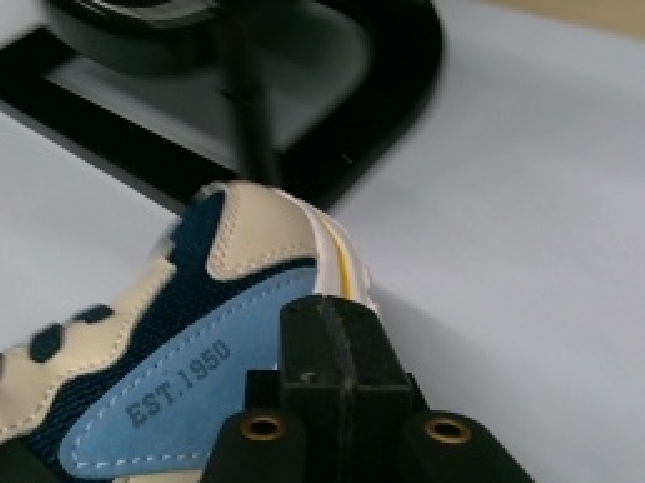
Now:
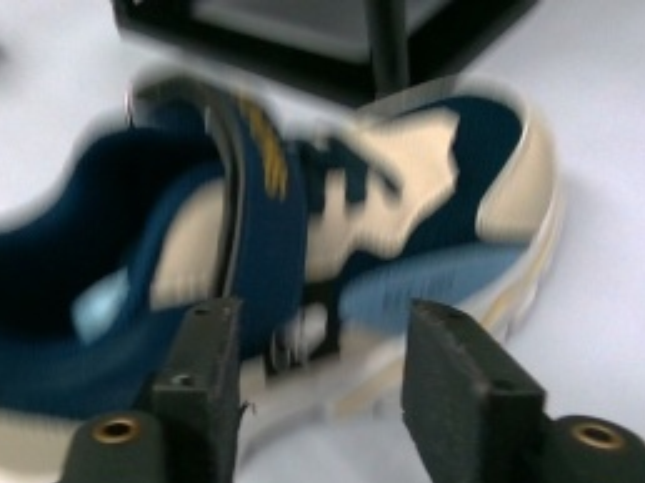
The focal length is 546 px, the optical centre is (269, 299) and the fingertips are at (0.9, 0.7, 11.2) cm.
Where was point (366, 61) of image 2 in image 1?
[234, 169]
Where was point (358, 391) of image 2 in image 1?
out of view
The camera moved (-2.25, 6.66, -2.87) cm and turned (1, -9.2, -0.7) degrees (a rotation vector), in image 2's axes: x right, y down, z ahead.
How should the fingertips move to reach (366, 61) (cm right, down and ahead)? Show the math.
Match in image 1: (234, 169)
Lens distortion: small
Without the rotation = (234, 169) rotated by (-1, 9.2, 0.7) degrees = (323, 179)
Parallax in y = 179 - 61 = 118 px
Pixels from centre = 179 - 299 = -120 px
Depth = (focal length * move down - pixels from centre * move ahead) / parallax = (546 * 6.66 - (-120) * (-2.87)) / 118 = (3636.36 - 344.4) / 118 = 3291.96 / 118 = 27.9 cm
Right of the camera = (x - centre x) * depth / focal length = (366 - 269) * 27.9 / 546 = 5.0 cm
Down from the camera = (y - centre y) * depth / focal length = (61 - 299) * 27.9 / 546 = -12.2 cm
Offset = (right, down, depth) - fingertips = (5.0, -12.2, 27.9) - (0.9, 0.7, 11.2) = (4.1, -12.9, 16.7) cm
Would closing now pinch that exact spot? no
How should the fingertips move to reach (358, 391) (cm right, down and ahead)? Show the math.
Match in image 1: out of view, so can't triangulate
Depth by eye ~ 16.7 cm
Right of the camera = (x - centre x) * depth / focal length = (358 - 269) * 16.7 / 546 = 2.7 cm
Down from the camera = (y - centre y) * depth / focal length = (391 - 299) * 16.7 / 546 = 2.8 cm
Offset = (right, down, depth) - fingertips = (2.7, 2.8, 16.7) - (0.9, 0.7, 11.2) = (1.8, 2.1, 5.5) cm
Would closing now pinch that exact spot? no
